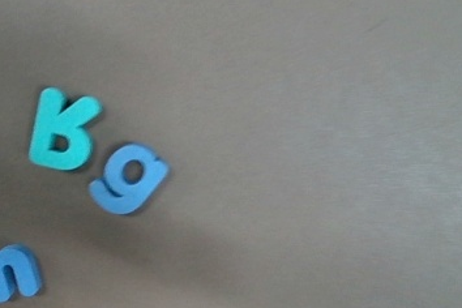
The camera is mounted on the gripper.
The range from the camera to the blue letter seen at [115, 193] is 23 centimeters.
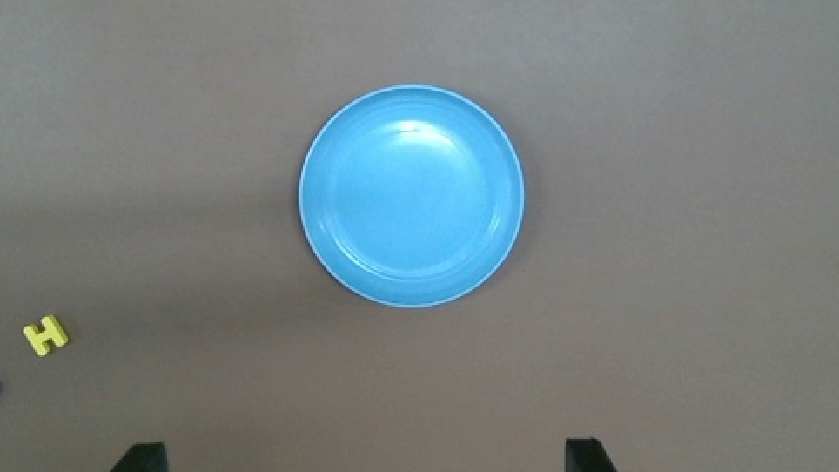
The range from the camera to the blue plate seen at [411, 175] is 61 centimeters.
